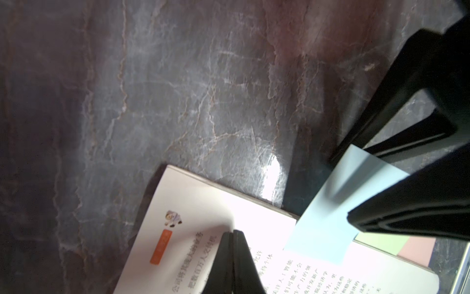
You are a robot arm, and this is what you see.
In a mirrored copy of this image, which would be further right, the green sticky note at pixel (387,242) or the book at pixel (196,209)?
the book
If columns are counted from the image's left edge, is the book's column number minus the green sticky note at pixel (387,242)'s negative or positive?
negative
